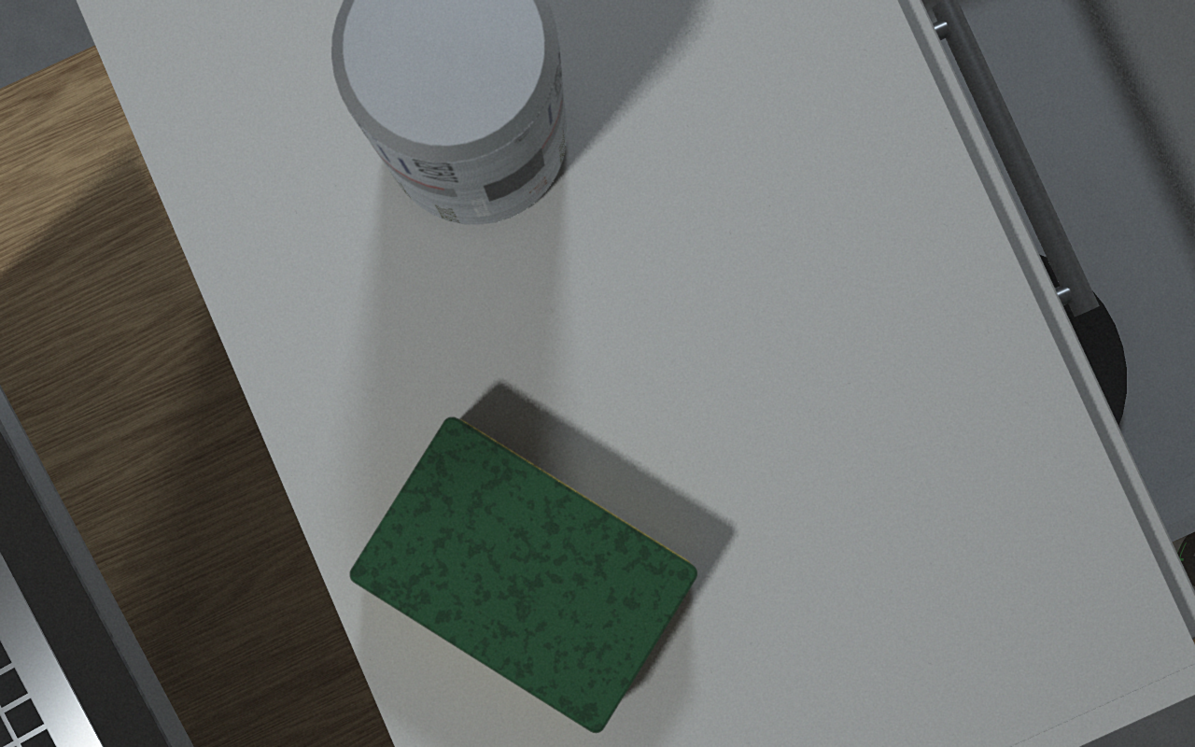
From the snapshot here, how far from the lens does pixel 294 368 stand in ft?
1.886

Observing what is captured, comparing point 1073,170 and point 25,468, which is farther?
point 1073,170

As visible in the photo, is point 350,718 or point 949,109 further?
point 350,718

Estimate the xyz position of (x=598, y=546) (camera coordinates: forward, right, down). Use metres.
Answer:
(0.533, 0.000, 0.058)

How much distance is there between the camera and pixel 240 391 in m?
0.898

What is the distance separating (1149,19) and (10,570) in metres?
0.677

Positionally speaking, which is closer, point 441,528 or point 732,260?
point 441,528

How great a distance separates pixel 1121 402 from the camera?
2.850ft

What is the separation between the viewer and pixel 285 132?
581 millimetres

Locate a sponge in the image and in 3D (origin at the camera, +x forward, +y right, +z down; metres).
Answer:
(524, 573), at (0.533, -0.024, 0.067)

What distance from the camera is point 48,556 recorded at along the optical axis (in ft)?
2.425

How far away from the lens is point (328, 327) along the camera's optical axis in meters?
0.576

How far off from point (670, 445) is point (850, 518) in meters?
0.069

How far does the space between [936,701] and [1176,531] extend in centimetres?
25.7

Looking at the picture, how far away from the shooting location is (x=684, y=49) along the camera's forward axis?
58.2 cm

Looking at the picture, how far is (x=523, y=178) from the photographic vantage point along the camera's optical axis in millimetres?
521

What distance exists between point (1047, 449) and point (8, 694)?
23.19 inches

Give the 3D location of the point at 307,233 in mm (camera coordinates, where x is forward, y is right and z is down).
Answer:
(578, -105, -51)
